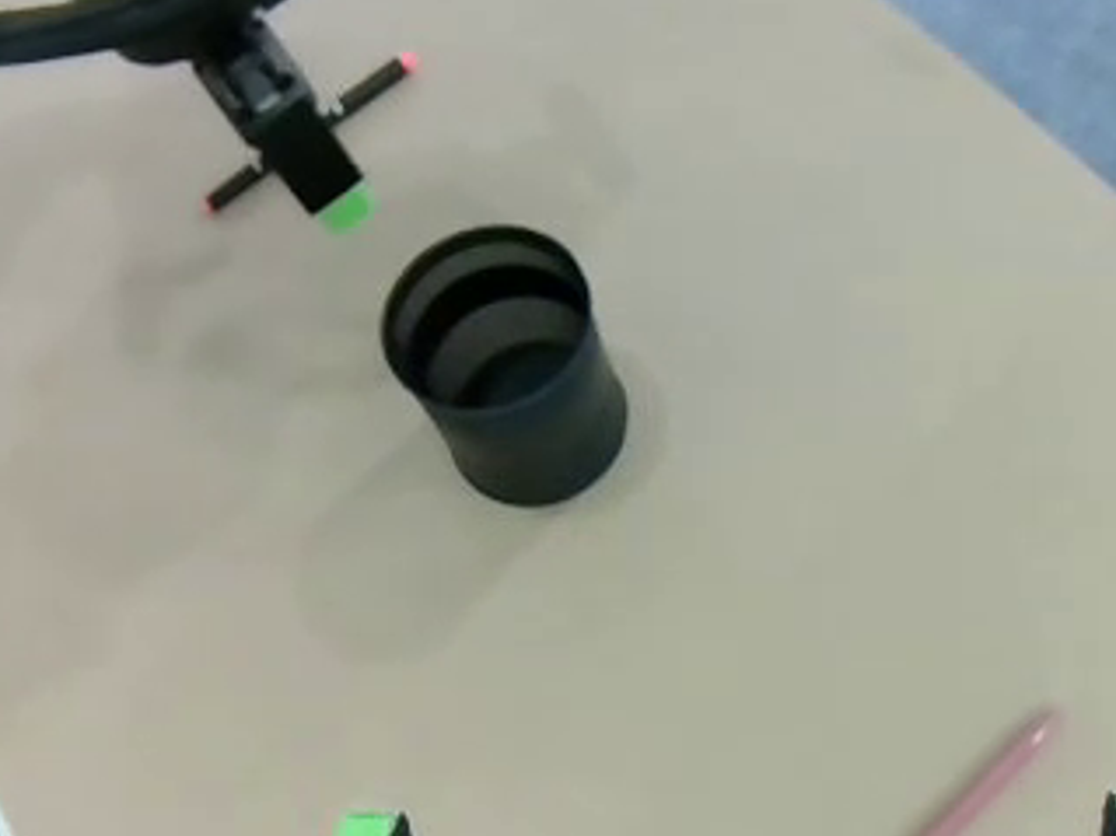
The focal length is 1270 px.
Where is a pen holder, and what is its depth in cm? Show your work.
Pixel: (484, 323)
Endpoints: (436, 245), (593, 476)
Size in pixels = √((593 − 436)² + (476 − 245)²) = 279 px
Real size ≈ 11.7 cm
Distance = focal length × real size / size in pixels = 1270 × 11.7 / 279 = 53.3 cm
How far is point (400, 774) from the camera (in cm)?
50.9
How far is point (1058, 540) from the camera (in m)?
0.528
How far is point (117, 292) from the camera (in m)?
0.610
